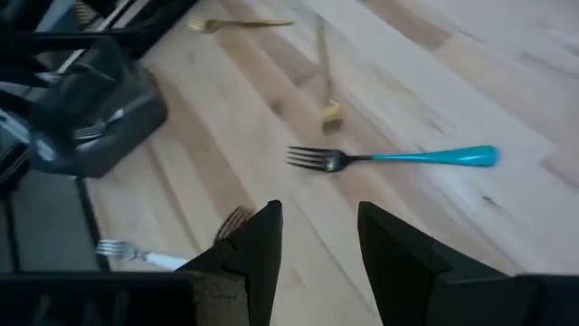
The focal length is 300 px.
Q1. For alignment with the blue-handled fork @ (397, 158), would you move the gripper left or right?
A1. right

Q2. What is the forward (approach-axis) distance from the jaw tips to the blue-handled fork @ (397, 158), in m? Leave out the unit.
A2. 0.189

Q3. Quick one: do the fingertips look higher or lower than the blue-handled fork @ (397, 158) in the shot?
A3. lower

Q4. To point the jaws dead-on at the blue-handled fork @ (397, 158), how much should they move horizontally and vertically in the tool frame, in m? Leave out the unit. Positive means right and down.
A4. [0.094, 0.045]

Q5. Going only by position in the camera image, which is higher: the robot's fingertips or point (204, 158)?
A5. point (204, 158)

